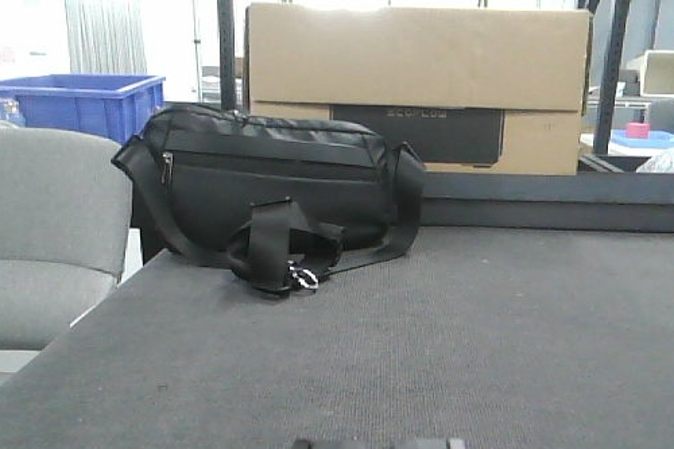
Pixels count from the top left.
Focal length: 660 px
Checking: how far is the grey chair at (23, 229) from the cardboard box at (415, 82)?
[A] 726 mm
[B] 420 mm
A
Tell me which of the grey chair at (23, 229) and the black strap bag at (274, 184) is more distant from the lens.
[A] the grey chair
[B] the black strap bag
A
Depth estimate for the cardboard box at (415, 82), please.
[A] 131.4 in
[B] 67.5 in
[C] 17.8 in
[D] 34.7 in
D
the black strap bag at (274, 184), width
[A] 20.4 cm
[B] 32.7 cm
B
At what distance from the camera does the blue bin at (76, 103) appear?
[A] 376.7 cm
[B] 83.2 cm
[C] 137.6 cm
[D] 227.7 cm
C
